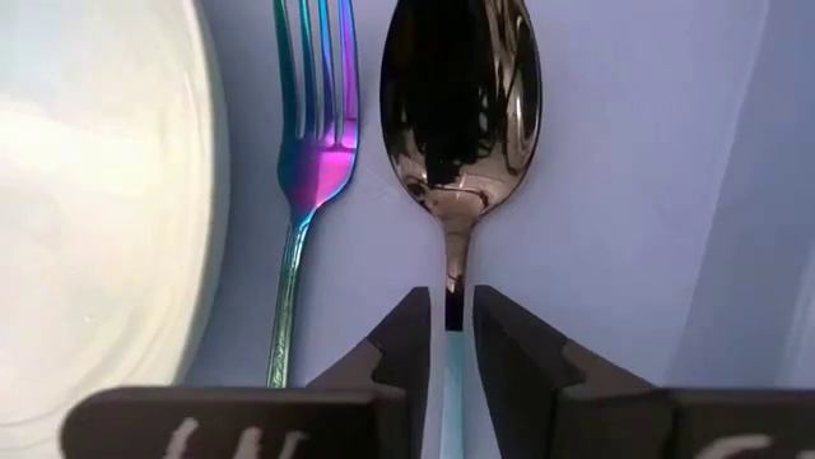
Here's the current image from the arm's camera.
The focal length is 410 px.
Which direction, right or left, gets the shiny dark-bowled spoon at (459, 109) over to the rainbow-tined fork at (313, 152)? Format: JSON
Answer: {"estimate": "left"}
Does a forward move of 0.05 m leave the gripper's fingertips short of the rainbow-tined fork at (313, 152)? Format: JSON
Answer: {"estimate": false}
